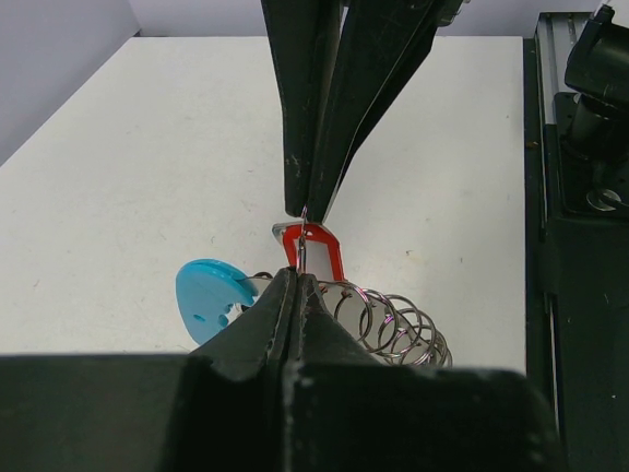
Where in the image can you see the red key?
(322, 256)

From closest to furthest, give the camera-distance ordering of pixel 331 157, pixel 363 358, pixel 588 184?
1. pixel 363 358
2. pixel 331 157
3. pixel 588 184

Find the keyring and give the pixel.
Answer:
(396,329)

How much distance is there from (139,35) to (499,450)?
40.05 inches

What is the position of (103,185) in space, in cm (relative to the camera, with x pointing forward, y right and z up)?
(56.0, -27.8, 6.7)

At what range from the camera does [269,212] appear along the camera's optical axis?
1.596ft

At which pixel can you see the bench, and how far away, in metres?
(130, 129), 0.631 metres

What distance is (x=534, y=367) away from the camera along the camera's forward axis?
343 mm

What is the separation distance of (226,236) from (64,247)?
19.8 centimetres

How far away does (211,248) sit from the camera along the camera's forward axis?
1.530 ft

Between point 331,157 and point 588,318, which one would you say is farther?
point 588,318

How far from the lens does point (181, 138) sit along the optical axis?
59.9 cm

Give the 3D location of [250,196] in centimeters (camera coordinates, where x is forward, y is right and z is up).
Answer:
(50.7, -7.5, 4.7)

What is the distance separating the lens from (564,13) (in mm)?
642

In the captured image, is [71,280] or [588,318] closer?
[588,318]

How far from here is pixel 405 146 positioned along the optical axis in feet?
1.713

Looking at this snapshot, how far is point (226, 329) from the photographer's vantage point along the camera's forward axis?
93mm

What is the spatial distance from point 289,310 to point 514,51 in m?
0.654

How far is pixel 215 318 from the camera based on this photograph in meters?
0.200

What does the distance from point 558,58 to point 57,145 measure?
730 mm
